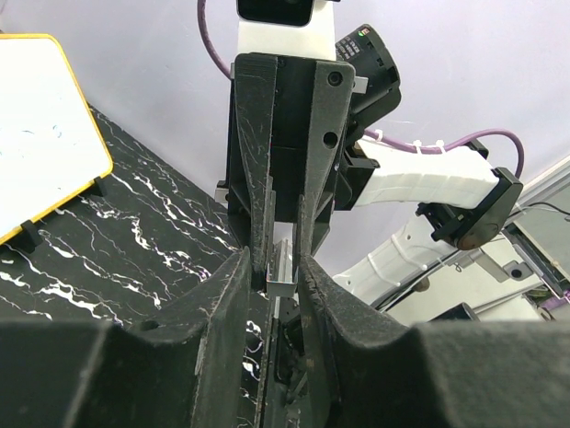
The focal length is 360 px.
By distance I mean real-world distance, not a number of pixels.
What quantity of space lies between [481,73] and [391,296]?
450 millimetres

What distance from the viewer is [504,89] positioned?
687 mm

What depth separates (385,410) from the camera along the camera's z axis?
41 millimetres

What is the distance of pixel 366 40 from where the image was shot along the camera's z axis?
0.892ft

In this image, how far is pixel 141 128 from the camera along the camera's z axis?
0.774 m

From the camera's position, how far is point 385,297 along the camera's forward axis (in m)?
0.589

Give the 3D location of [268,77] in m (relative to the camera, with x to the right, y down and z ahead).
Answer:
(-0.009, -0.072, 0.191)

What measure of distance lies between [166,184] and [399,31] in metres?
0.523

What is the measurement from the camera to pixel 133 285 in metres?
0.503

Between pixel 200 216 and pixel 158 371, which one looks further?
pixel 200 216

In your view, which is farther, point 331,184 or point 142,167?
point 142,167

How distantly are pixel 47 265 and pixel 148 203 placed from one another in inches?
8.96

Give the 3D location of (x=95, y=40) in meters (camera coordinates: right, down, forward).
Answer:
(-0.374, -0.340, 0.692)

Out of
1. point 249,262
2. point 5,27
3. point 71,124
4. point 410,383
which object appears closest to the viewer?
point 410,383

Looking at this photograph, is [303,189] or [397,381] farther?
[303,189]

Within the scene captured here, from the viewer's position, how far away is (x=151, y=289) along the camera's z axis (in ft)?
1.710

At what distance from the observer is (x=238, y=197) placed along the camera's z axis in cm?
20.6

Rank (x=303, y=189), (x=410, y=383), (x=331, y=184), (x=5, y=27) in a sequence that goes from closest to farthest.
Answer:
(x=410, y=383) < (x=303, y=189) < (x=331, y=184) < (x=5, y=27)

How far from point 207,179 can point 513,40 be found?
0.658 meters

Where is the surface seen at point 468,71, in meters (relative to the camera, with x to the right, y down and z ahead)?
(0.342, -0.266, 0.675)

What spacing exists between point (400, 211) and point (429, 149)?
472mm

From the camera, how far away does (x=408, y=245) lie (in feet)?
1.791

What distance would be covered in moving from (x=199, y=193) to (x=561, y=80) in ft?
2.405
